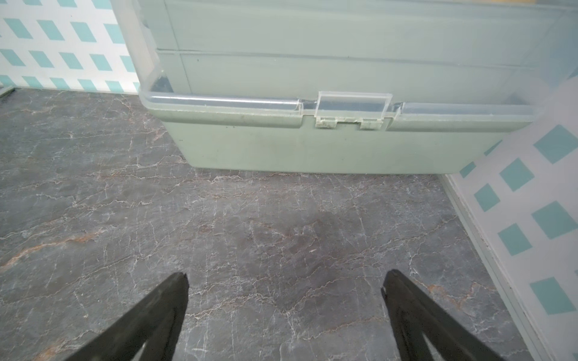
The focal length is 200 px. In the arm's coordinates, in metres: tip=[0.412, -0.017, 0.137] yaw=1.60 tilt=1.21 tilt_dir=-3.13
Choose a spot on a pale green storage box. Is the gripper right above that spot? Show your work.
Pale green storage box: pixel (312, 143)
Where the gripper would land: (280, 333)
Gap right in the image ≈ 0.034 m
Gap up in the image ≈ 0.163 m
Image right, in the arm's axes = (cos(yaw), sin(yaw)) = (cos(1.60), sin(1.60)) = (-0.029, 1.000)
Image up, in the arm's axes = (-sin(yaw), cos(yaw)) = (-1.000, -0.029)
Move = gap right × image right + gap up × image up = 0.034 × (-0.029, 1.000) + 0.163 × (-1.000, -0.029) = (-0.164, 0.029) m
New position = tip + move = (0.412, -0.017) + (-0.164, 0.029) = (0.248, 0.012) m
Distance to move = √((-0.164)² + 0.029²) = 0.167 m
Lined up (within 0.02 m)? 0.167 ≥ 0.02, so no
